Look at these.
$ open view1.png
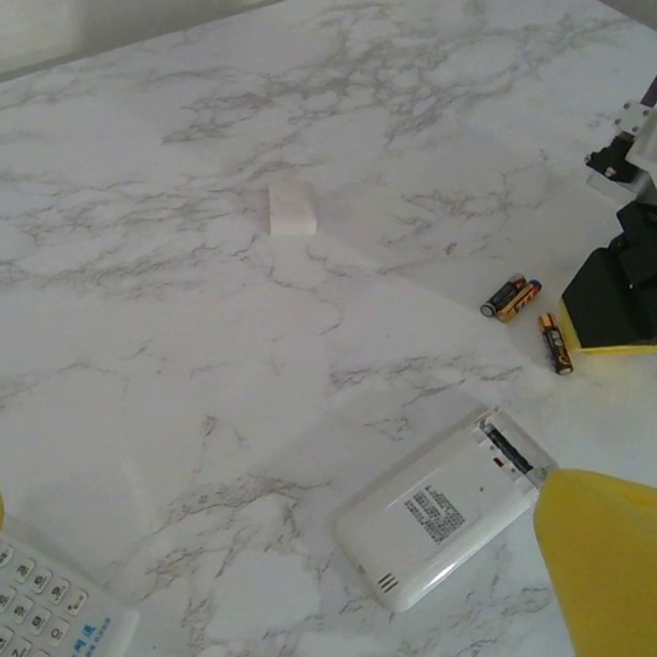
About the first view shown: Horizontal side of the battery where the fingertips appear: left
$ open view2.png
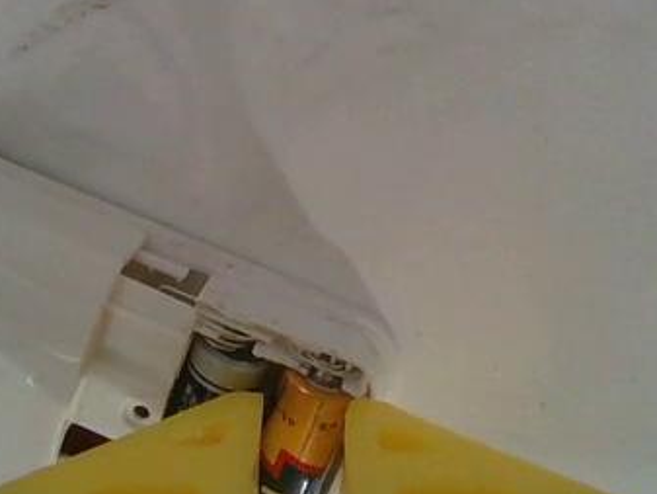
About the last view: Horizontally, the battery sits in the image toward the left.
